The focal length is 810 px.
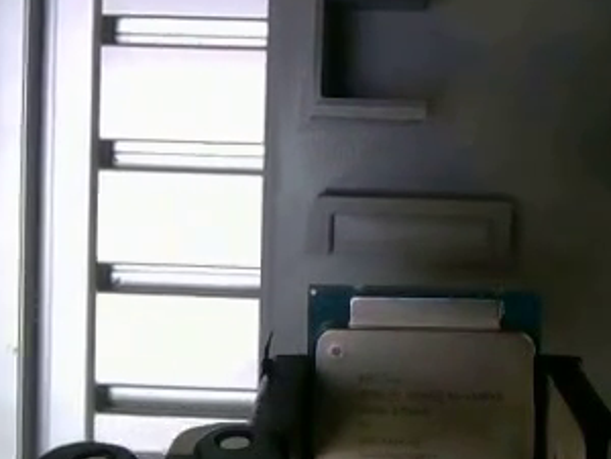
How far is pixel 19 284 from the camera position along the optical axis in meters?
0.269

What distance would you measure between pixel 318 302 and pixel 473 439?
40 mm

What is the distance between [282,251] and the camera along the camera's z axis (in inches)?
9.96

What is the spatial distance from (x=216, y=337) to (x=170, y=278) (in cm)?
2.4

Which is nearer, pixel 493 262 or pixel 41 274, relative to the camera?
pixel 493 262

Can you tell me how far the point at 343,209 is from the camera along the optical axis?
240mm

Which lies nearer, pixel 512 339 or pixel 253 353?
pixel 512 339

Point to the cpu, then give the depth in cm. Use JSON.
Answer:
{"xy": [424, 431], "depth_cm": 15.7}

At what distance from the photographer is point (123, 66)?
0.842 feet

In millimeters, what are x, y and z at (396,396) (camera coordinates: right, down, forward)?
(17, 31, 157)

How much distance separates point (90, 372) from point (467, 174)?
0.137 metres

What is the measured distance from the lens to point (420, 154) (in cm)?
24.6

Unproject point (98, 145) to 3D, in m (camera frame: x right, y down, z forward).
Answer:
(-0.066, -0.027, 0.262)

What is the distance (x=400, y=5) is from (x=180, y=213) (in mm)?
96

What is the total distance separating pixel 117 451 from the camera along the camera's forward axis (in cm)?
11.4

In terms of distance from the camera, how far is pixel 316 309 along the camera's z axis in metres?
0.166

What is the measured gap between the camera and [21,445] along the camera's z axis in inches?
10.88
